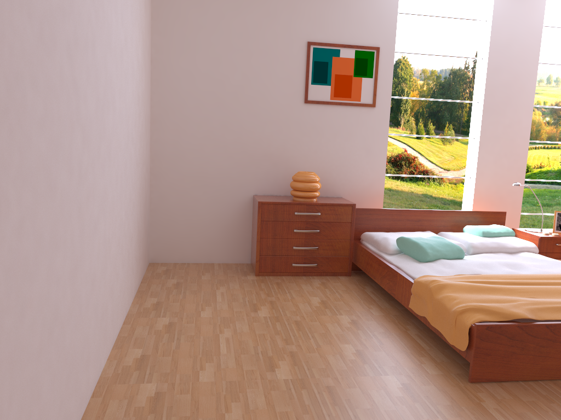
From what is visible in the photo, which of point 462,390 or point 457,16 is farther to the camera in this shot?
point 457,16

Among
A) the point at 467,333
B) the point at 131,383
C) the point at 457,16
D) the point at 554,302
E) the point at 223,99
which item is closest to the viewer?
the point at 131,383

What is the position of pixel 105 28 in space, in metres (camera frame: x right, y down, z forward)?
(-0.79, -0.82, 2.19)

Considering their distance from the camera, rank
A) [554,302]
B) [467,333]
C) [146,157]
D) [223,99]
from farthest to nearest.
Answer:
[223,99] → [146,157] → [554,302] → [467,333]

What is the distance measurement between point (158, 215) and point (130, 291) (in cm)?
116

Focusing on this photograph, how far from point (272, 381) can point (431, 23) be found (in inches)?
221

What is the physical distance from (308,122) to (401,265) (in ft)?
5.21

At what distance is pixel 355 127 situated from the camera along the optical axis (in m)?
4.33

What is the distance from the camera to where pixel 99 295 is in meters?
2.20

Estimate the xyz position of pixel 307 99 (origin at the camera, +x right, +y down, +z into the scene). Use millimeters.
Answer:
(235, -958, 4218)

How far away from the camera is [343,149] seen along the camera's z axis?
434 centimetres

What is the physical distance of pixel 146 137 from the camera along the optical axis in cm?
379

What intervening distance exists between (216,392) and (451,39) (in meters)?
5.84

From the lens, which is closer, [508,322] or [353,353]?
[508,322]

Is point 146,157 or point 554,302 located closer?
point 554,302

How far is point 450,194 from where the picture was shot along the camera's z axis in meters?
6.72

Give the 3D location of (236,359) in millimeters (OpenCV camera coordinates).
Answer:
(-222, 763, 2475)

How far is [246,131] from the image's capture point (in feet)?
13.8

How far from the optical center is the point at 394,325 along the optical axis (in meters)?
3.05

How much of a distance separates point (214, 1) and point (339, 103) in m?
1.34

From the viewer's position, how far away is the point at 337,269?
408cm

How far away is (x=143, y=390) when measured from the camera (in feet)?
7.02

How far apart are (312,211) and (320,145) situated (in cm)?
69
